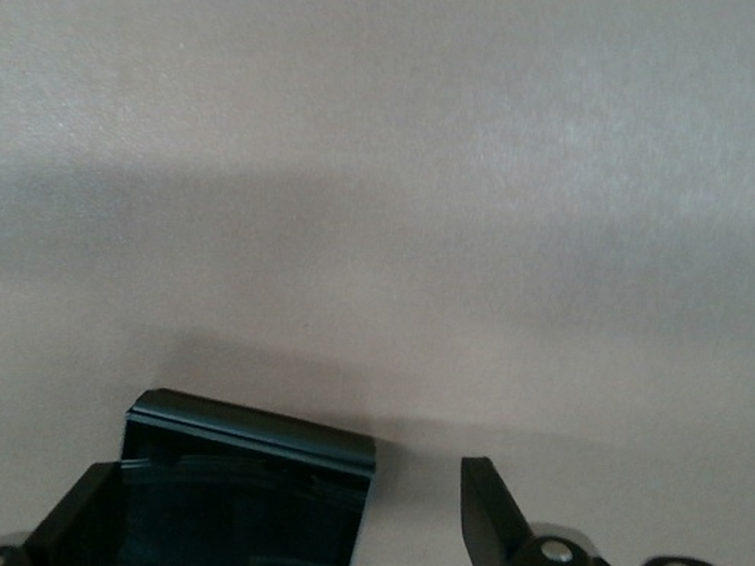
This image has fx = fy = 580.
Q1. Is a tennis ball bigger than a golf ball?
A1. Yes, a tennis ball is bigger than a golf ball.

Q2. What's the distance from my viewpoint to the point at (247, 526)?
A2. around 15.4 cm

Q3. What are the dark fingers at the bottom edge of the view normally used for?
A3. Grasping and holding things

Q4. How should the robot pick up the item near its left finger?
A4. Grip it gently by its opposite sides, since its smooth, shiny surface may slip or scratch.

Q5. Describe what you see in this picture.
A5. A shiny black object with a ridged edge sits at the bottom of the view near two dark gripper fingers, above a plain greyish-beige surface with soft shadows.

Q6. Is the point at (247, 526) left or right of the gripper, and by how much?
A6. left: 1.2 cm

